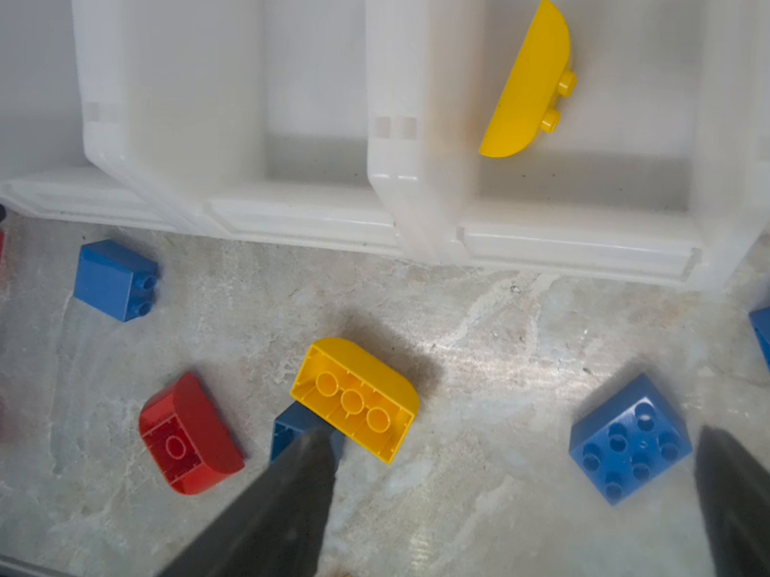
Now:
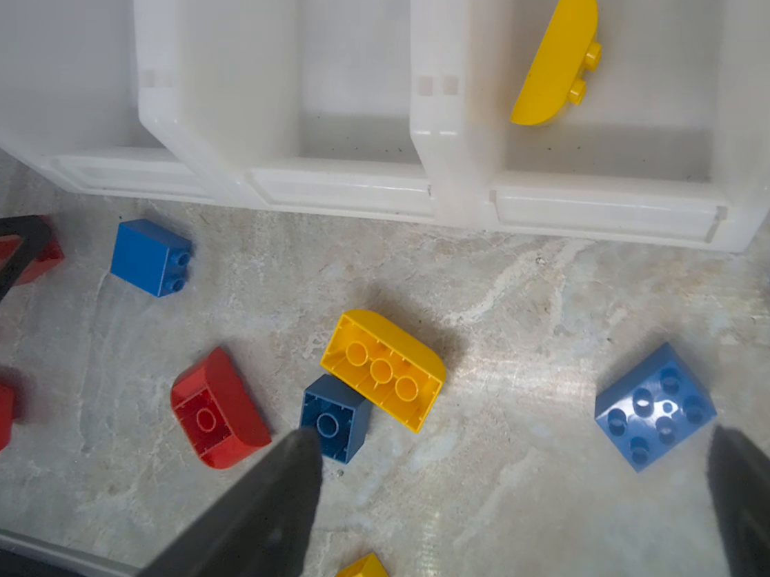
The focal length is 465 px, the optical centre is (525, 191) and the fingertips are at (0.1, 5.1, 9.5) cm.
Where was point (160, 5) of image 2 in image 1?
[100, 35]
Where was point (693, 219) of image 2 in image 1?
[667, 259]
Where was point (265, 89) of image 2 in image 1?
[224, 114]
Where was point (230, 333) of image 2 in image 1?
[200, 357]
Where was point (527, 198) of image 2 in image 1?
[496, 236]
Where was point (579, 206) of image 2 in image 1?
[551, 244]
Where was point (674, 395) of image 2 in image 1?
[648, 431]
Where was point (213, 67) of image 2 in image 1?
[163, 97]
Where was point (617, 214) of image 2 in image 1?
[589, 253]
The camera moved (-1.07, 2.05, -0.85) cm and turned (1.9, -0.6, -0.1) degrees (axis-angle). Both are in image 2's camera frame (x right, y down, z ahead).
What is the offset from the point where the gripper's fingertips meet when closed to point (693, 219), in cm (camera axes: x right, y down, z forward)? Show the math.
Same point in image 1: (667, 259)
Lens distortion: small
Without the rotation = (667, 259) rotated by (-1.9, 0.6, 0.1) degrees = (673, 275)
Shift in y = 275 - 219 = 56 px
Pixels from centre = 275 - 191 = 84 px
Depth = (focal length * move down - pixels from centre * move ahead) / shift = (465 * 2.05 - 84 * (-0.85)) / 56 = (953.25 - (-71.4)) / 56 = 1024.65 / 56 = 18.3 cm
Right of the camera = (x - centre x) * depth / focal length = (693 - 525) * 18.3 / 465 = 6.6 cm
Down from the camera = (y - centre y) * depth / focal length = (219 - 191) * 18.3 / 465 = 1.1 cm
From the fingertips = (right, down, depth) - fingertips = (6.6, 1.1, 18.3) - (0.1, 5.1, 9.5) = (6.5, -4.0, 8.8) cm
Is that point where the fingertips would close? no
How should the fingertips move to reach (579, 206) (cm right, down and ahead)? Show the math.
Same point in image 1: (551, 244)
Lens distortion: small
Without the rotation = (551, 244) rotated by (-1.9, 0.6, 0.1) degrees = (556, 260)
Shift in y = 260 - 206 = 54 px
Pixels from centre = 260 - 191 = 69 px
Depth = (focal length * move down - pixels from centre * move ahead) / shift = (465 * 2.05 - 69 * (-0.85)) / 54 = (953.25 - (-58.65)) / 54 = 1011.9 / 54 = 18.7 cm
Right of the camera = (x - centre x) * depth / focal length = (579 - 525) * 18.7 / 465 = 2.2 cm
Down from the camera = (y - centre y) * depth / focal length = (206 - 191) * 18.7 / 465 = 0.6 cm
From the fingertips = (right, down, depth) - fingertips = (2.2, 0.6, 18.7) - (0.1, 5.1, 9.5) = (2.1, -4.5, 9.2) cm
Is that point where the fingertips would close? no
